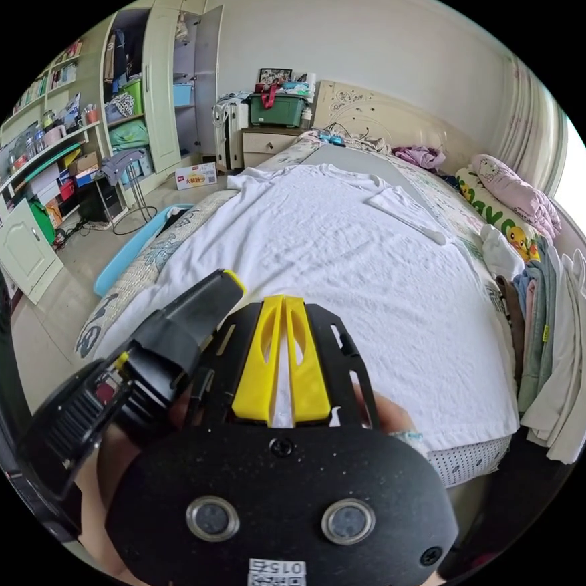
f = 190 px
(1) Who is nearer to the camera, pixel (308, 162) or the white short sleeve shirt @ (337, 256)?
Solution: The white short sleeve shirt @ (337, 256).
(2) Who is nearer to the camera, pixel (407, 165) or pixel (126, 331)?
Solution: Pixel (126, 331).
(3) Who is nearer to the camera, pixel (252, 235) or pixel (354, 284)?
Solution: Pixel (354, 284).
(4) Who is nearer to the camera, pixel (192, 190) or pixel (349, 249)?
Solution: Pixel (349, 249).
(5) Estimate, in the real 3D scene, the distance from pixel (192, 190) to the white short sleeve shirt @ (337, 256). A rough figure will do. Spell it out.
Solution: Seventy inches.
